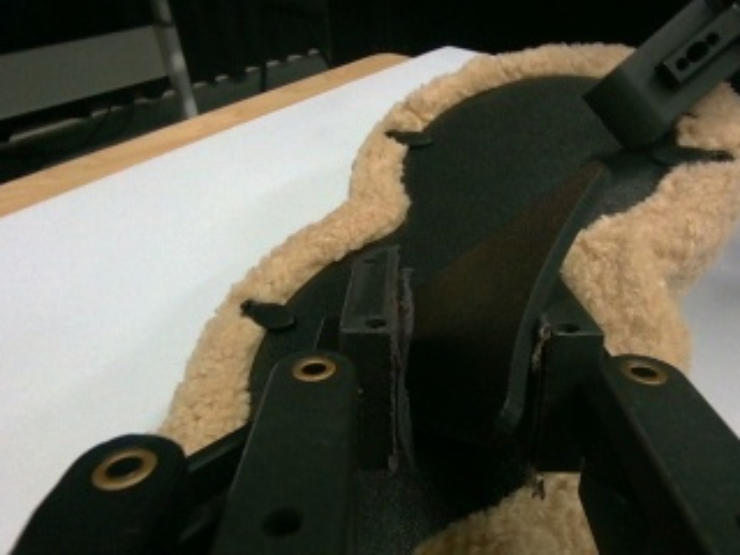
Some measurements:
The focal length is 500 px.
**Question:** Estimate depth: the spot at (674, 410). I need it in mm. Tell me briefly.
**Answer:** Measured from the camera, the spot at (674, 410) is 60 mm away.

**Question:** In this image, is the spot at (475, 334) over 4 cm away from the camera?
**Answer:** Yes

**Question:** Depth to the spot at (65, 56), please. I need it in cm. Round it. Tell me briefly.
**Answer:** The depth of the spot at (65, 56) is 147 cm.

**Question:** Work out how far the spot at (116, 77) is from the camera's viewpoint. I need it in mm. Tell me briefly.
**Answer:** The camera sees the spot at (116, 77) at a depth of 1572 mm.

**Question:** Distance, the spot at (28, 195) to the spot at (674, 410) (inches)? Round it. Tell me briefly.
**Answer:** The Euclidean distance from the spot at (28, 195) to the spot at (674, 410) measures 15 in.

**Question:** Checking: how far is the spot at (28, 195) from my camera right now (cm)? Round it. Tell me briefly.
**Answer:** The spot at (28, 195) appears at a camera distance of 34 cm.

